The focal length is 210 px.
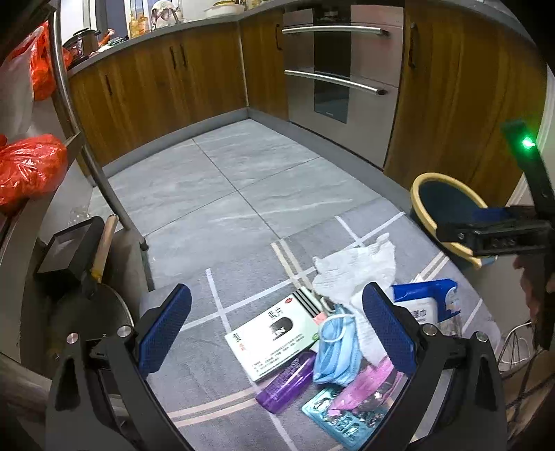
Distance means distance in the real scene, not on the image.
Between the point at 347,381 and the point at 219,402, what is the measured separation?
15.3cm

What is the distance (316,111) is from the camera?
82.3 cm

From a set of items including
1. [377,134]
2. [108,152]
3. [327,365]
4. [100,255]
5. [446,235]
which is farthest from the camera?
[108,152]

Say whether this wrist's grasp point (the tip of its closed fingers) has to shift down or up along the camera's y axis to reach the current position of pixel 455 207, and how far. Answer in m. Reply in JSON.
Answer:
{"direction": "up", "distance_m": 0.087}

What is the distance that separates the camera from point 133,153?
42.24 inches

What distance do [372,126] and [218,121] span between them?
1.045 m

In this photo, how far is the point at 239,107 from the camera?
4.260 feet

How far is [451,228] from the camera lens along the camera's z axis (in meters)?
0.147

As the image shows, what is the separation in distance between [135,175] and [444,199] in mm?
1414

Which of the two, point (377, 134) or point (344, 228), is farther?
point (377, 134)

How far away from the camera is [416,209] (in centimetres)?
35.1

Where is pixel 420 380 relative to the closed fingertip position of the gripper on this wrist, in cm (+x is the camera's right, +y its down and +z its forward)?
(4.4, 1.1, -9.1)

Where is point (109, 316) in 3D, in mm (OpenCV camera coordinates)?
(-285, 154, 261)

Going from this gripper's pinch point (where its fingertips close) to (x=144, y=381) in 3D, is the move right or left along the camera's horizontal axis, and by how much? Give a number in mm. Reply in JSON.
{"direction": "left", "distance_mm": 40}

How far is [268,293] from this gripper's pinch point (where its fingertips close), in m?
0.173

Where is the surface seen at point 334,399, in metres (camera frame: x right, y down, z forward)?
(0.060, 0.174, 0.158)

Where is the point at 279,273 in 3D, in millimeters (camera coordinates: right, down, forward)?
(7, 68, 314)

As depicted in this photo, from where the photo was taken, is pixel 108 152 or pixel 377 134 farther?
pixel 108 152

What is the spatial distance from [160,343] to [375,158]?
806mm

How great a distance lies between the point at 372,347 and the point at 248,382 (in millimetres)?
151

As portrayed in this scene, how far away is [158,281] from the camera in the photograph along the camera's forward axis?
567 millimetres

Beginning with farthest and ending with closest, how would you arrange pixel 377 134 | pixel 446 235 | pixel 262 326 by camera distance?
pixel 377 134, pixel 262 326, pixel 446 235

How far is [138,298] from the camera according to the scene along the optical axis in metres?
0.408

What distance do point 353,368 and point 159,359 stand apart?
0.192 meters

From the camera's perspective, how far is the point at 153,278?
0.574 m

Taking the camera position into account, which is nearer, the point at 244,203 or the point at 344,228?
the point at 344,228

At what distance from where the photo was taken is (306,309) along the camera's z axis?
0.843ft
